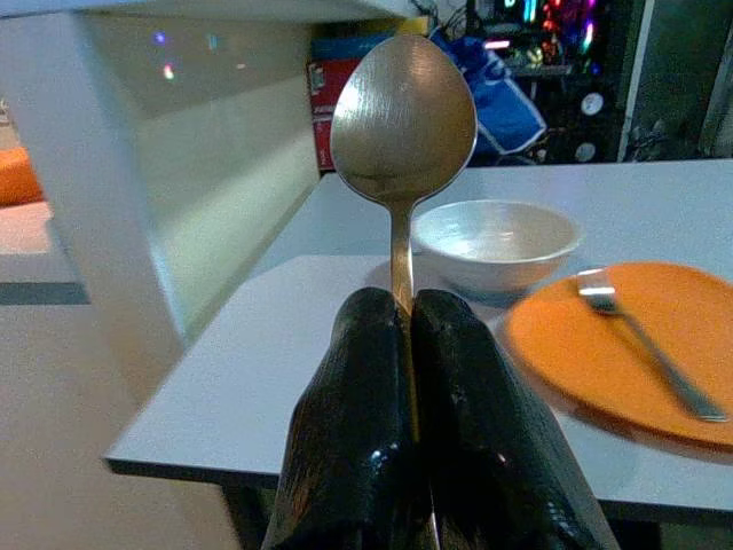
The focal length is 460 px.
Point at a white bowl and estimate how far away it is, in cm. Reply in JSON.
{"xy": [485, 245], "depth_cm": 50.9}
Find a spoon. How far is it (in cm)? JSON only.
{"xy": [597, 289], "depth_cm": 43.0}
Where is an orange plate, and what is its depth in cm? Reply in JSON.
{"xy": [586, 354], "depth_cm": 36.7}
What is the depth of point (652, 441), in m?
0.294
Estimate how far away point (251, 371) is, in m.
0.388
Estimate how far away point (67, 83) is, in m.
0.350
